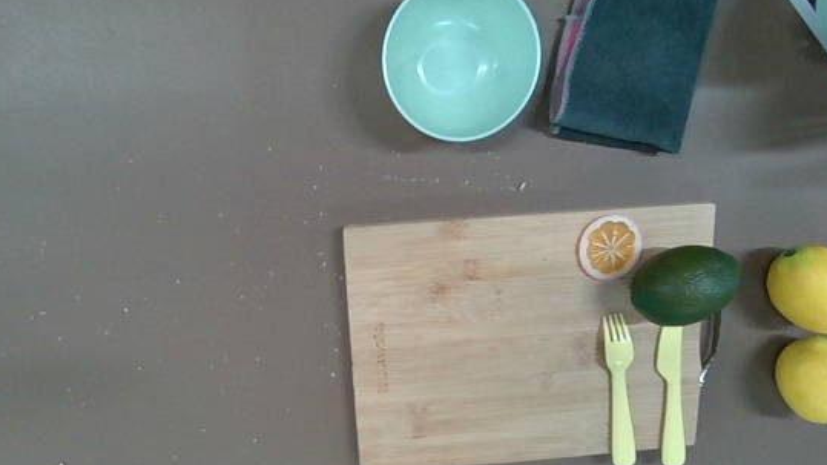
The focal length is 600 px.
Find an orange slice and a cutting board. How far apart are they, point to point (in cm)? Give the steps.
Orange slice: at (609, 243), depth ≈ 51.4 cm
Cutting board: at (477, 312), depth ≈ 52.9 cm
Offset in the image plane ≈ 12.8 cm
Depth offset = 52.9 - 51.4 = 1.5 cm
Total distance = √(offset in the image plane² + depth offset²) = √(12.8² + 1.5²) = 12.9 cm
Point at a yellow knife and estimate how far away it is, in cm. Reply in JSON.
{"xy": [671, 335], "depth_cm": 53.8}
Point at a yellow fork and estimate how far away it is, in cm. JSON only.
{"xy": [614, 324], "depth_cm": 53.2}
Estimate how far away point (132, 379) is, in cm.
54.8
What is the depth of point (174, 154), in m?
0.500
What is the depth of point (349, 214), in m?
0.518
